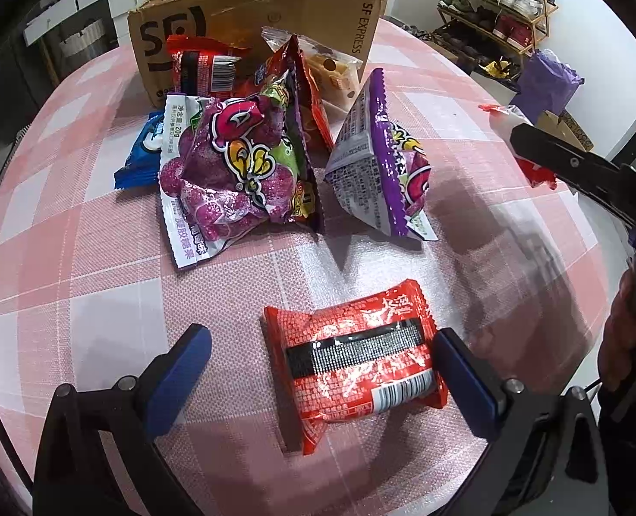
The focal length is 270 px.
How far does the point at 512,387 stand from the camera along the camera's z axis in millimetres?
59

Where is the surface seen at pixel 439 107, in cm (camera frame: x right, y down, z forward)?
(13.5, -16.8, 23.9)

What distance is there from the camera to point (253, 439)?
0.102m

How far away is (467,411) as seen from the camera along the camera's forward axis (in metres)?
0.070

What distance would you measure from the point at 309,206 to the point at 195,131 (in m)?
0.078

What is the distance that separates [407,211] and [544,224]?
0.179 metres

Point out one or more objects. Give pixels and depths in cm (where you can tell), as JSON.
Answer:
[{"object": "red packet", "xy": [354, 360], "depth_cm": 10.3}, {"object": "cardboard box", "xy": [256, 26]}]

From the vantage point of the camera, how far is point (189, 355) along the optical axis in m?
0.086

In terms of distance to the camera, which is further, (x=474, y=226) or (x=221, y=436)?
(x=474, y=226)

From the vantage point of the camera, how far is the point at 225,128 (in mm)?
114

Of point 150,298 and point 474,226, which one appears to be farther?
point 474,226

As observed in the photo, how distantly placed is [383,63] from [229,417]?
39.6 centimetres

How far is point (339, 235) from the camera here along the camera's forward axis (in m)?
0.153

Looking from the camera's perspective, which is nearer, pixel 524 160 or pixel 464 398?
pixel 464 398

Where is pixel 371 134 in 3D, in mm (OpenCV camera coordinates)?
(25, -59, 114)

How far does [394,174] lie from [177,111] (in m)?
0.122

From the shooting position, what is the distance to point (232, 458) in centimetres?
9.7

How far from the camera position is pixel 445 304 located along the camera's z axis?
0.468ft
